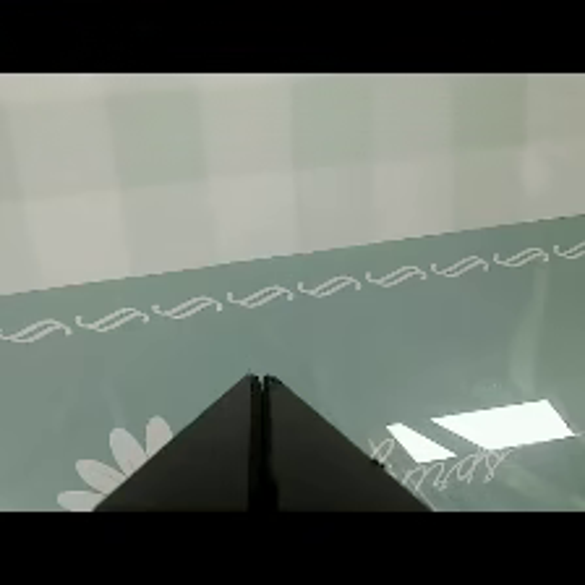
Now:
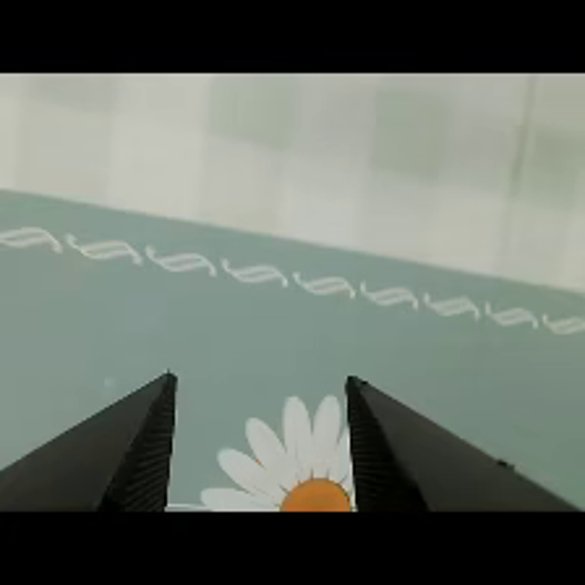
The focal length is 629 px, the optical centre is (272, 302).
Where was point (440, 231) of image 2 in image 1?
[221, 227]
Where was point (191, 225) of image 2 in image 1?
out of view
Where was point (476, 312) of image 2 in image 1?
[289, 295]
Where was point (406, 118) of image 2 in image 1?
[140, 119]
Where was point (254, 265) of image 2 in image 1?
[27, 326]
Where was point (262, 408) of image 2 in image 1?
[91, 450]
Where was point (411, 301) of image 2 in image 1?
[213, 307]
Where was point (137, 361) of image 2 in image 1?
out of view
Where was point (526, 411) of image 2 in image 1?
[371, 371]
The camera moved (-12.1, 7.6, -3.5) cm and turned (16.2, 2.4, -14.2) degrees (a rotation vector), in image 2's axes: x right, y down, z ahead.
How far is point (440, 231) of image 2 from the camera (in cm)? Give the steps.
Match in image 1: (221, 227)
Lens distortion: small
With the camera's turn undone = (221, 227) rotated by (-16.2, -2.4, 14.2) degrees = (192, 391)
Parallax in x = 192 - 440 = -248 px
Pixels from centre = 192 - 272 = -80 px
Depth = (focal length * move right - pixels from centre * move ahead) / parallax = (629 * (-12.1) - (-80) * (-3.5)) / (-248) = (-7610.9 - 280) / (-248) = -7890.9 / (-248) = 31.8 cm
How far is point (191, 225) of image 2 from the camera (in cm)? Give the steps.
Match in image 1: out of view, so can't triangulate
Estimated depth: about 29.1 cm
